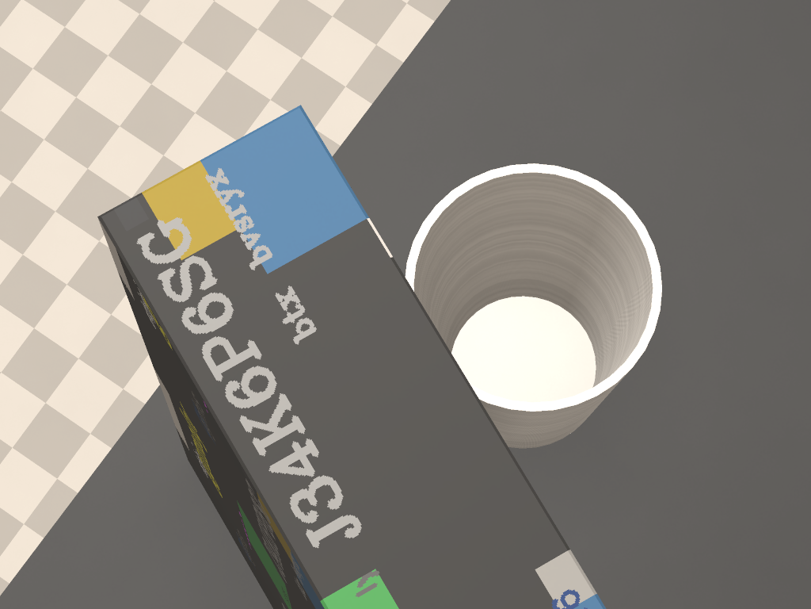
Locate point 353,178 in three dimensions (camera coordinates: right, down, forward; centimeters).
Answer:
(-1.9, -4.6, 104.7)

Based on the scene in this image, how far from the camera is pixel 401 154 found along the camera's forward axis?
1050mm

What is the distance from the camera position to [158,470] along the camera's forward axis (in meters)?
1.019

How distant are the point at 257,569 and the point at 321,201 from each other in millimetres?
245

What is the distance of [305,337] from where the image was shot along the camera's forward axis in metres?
0.730

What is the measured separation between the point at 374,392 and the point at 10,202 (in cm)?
96.3

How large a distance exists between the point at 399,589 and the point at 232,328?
0.079 metres

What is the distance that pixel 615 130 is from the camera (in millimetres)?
1051

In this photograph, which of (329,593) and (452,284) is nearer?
(329,593)

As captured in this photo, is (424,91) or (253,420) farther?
(424,91)

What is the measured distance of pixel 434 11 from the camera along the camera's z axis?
169.0cm

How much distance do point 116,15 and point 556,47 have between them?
674 millimetres

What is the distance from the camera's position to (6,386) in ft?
5.351

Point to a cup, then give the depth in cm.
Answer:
[538,293], 102.7 cm

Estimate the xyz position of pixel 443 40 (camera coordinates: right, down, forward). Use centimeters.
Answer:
(1.4, -9.7, 106.1)

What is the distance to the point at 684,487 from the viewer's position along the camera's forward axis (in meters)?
1.016

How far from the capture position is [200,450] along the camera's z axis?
886mm

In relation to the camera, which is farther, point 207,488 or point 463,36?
point 463,36
